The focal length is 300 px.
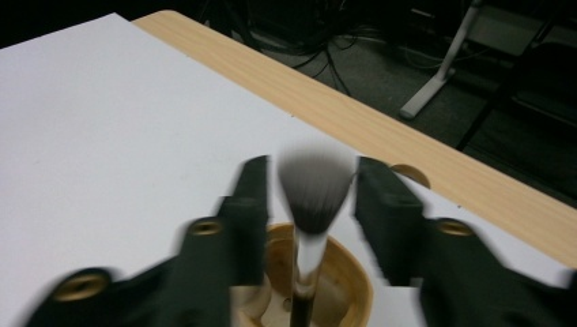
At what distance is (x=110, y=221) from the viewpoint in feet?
0.854

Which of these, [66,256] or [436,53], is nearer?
[66,256]

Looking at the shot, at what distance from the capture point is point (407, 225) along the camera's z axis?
0.239 ft

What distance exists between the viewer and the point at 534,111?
0.783 metres

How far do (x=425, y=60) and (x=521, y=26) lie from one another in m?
0.548

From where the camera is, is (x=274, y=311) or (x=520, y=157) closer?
(x=274, y=311)

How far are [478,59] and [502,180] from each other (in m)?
1.737

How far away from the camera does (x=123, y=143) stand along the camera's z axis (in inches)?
12.56

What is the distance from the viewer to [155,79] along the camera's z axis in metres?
0.394

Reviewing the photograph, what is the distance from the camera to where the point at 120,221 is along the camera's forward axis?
261 millimetres

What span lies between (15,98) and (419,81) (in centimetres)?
163.3

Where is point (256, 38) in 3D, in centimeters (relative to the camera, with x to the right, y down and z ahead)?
(-18.4, -72.5, 172.5)

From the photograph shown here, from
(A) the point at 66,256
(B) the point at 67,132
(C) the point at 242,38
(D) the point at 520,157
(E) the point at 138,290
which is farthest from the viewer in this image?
(C) the point at 242,38

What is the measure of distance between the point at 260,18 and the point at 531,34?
48.52 inches

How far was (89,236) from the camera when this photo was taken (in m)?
0.250

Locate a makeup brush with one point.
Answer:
(313, 198)

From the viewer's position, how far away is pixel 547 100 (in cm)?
77.5

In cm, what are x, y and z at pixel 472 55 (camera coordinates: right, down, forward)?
(102.7, -59.8, 163.1)
